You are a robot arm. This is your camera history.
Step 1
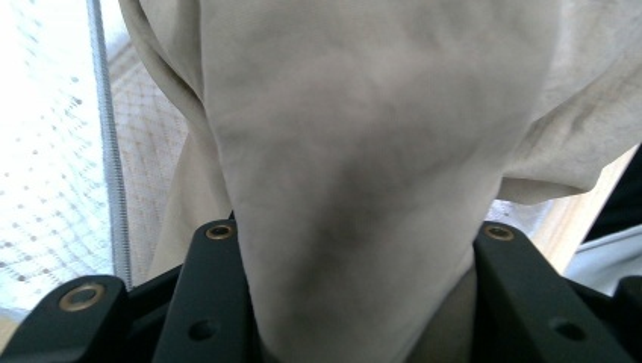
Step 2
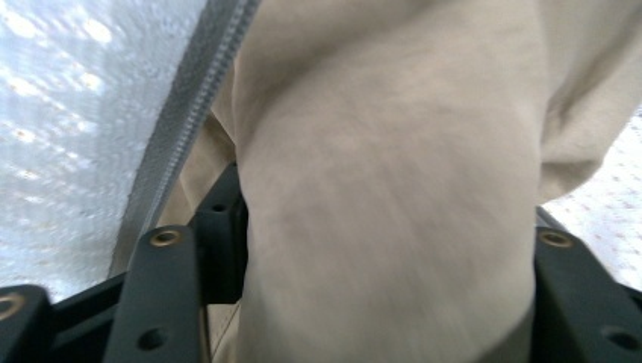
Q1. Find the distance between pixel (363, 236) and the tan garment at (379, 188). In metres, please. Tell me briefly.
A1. Pixel (363, 236) and the tan garment at (379, 188) are 0.010 metres apart.

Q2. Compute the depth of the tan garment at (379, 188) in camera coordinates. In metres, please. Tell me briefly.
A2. The depth of the tan garment at (379, 188) is 0.065 metres.

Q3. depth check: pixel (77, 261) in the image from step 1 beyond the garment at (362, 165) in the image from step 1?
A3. Yes

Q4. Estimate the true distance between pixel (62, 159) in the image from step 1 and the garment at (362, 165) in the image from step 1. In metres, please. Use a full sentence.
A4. The distance from pixel (62, 159) in the image from step 1 to the garment at (362, 165) in the image from step 1 is 0.147 metres.

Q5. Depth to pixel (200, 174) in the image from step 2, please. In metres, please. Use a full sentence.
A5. The distance from the camera to pixel (200, 174) in the image from step 2 is 0.121 metres.

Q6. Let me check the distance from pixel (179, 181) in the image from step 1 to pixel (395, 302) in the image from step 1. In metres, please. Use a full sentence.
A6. Taking depth into account, pixel (179, 181) in the image from step 1 and pixel (395, 302) in the image from step 1 are 0.097 metres apart.

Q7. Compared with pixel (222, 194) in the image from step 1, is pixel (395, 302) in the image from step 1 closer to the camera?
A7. Yes

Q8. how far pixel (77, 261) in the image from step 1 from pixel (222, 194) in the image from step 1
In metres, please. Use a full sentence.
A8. The actual distance between pixel (77, 261) in the image from step 1 and pixel (222, 194) in the image from step 1 is close to 0.076 metres.

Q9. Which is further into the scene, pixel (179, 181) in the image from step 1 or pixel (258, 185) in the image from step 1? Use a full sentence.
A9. Depth comparison of pixel (179, 181) in the image from step 1 and pixel (258, 185) in the image from step 1: the farther is pixel (179, 181) in the image from step 1.

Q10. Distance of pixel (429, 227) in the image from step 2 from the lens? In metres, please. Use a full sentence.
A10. The camera sees pixel (429, 227) in the image from step 2 at a depth of 0.060 metres.

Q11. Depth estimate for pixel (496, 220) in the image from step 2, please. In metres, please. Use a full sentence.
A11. Pixel (496, 220) in the image from step 2 sits 0.061 metres from the camera.

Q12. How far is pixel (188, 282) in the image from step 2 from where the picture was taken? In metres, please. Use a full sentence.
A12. In camera coordinates, pixel (188, 282) in the image from step 2 has a depth of 0.060 metres.

